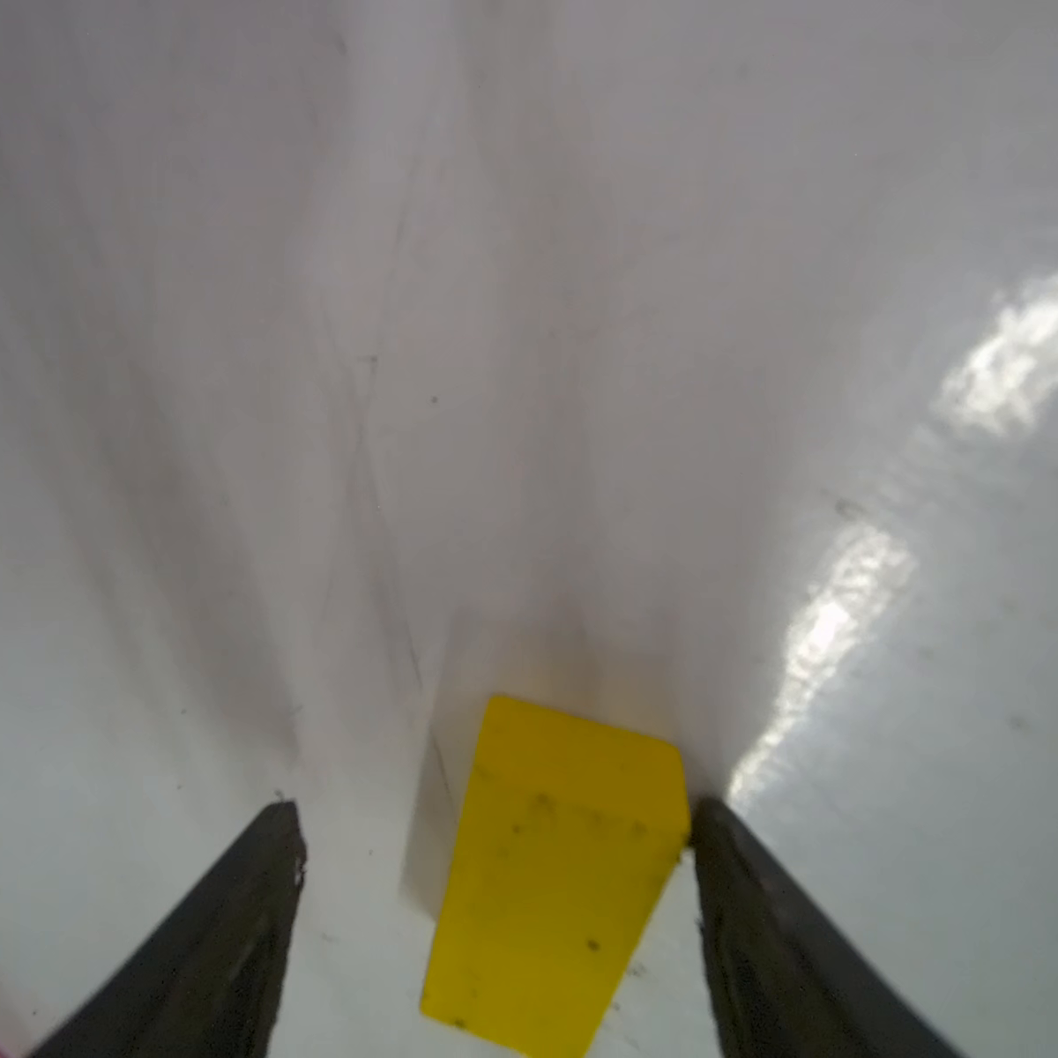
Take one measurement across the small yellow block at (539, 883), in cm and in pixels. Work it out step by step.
Actual size ≈ 2.9 cm
Opposite edges: (452, 859), (651, 914)
Size in pixels = √((651 − 452)² + (914 − 859)²) = 206 px
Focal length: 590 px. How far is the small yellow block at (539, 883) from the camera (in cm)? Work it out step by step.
Distance = focal length × actual size ÷ size in pixels = 590 × 2.9 ÷ 206 = 8.3 cm
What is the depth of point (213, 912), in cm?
7.1
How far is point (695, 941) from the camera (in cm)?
10.7
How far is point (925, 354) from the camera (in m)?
0.064
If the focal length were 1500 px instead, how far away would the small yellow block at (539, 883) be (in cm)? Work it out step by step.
Distance = focal length × actual size ÷ size in pixels = 1500 × 2.9 ÷ 206 = 21.1 cm
